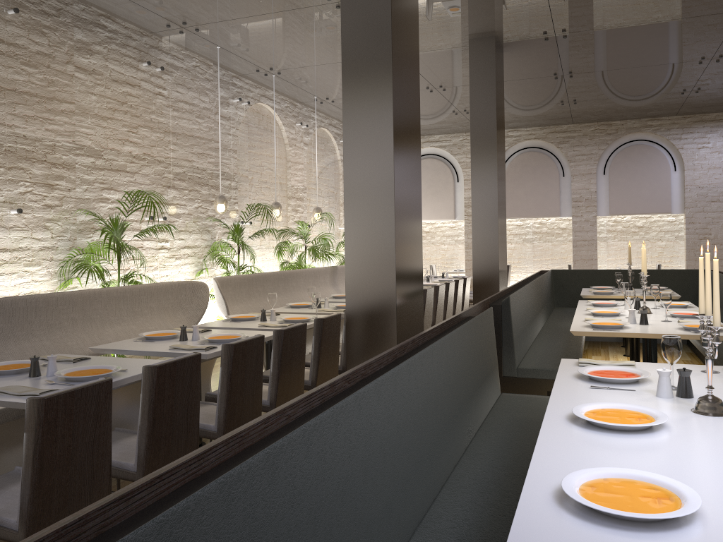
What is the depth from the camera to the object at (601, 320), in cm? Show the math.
Edges: (584, 319), (622, 320)
True size across the line of sight ≈ 31.2 cm
Size in the image = √((622 - 584)² + (320 - 319)²) = 38 px
Focal length ≈ 630 px
Depth = focal length · true size / size in the image = 630 · 31.2 / 38 = 517.3 cm
